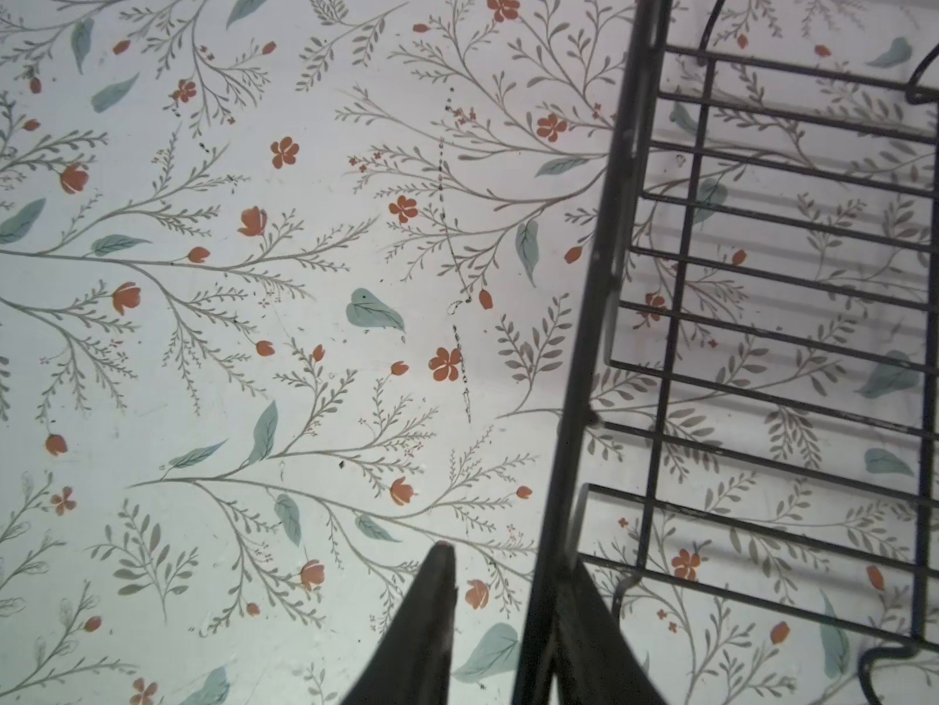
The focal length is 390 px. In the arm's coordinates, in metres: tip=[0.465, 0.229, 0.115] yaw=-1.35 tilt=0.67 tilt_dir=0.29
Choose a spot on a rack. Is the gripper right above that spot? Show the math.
Rack: at (935, 251)
Spot straight below the gripper: (510, 498)
Gap right in the image ≈ 0.213 m
Gap up in the image ≈ 0.109 m
Image right, in the arm's axes = (cos(yaw), sin(yaw)) = (cos(-1.35), sin(-1.35)) = (0.219, -0.976)
Image up, in the arm's axes = (-sin(yaw), cos(yaw)) = (0.976, 0.219)
Move = gap right · image right + gap up · image up = 0.213 · (0.219, -0.976) + 0.109 · (0.976, 0.219) = (0.153, -0.184) m
Goal = tip + move = (0.465, 0.229) + (0.153, -0.184) = (0.618, 0.045) m
Length of the move = √(0.153² + (-0.184)²) = 0.239 m
Lined up (within 0.02 m)? 0.239 ≥ 0.02, so no
